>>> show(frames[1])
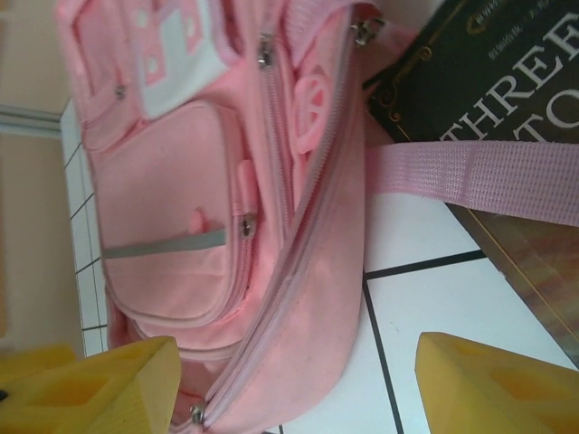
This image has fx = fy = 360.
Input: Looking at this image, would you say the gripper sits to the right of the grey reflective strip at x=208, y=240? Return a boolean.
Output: true
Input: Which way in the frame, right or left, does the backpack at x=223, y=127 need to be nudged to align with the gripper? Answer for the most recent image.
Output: right
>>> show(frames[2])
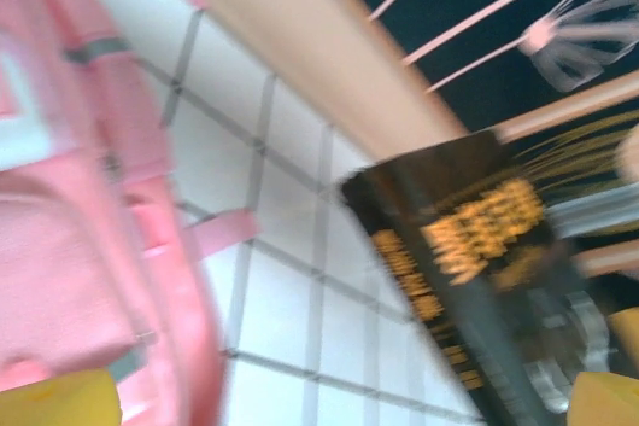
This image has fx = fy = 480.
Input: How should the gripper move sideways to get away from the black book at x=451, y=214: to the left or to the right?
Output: left
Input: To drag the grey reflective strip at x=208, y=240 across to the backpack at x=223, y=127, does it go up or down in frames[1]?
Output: up
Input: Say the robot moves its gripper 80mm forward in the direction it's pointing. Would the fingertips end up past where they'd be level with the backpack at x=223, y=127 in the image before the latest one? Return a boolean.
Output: false
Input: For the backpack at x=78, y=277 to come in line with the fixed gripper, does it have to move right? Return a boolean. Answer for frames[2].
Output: true
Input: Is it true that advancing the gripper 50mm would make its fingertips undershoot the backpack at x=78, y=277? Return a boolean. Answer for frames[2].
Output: true
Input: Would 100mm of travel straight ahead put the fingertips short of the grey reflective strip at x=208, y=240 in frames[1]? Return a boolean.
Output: true
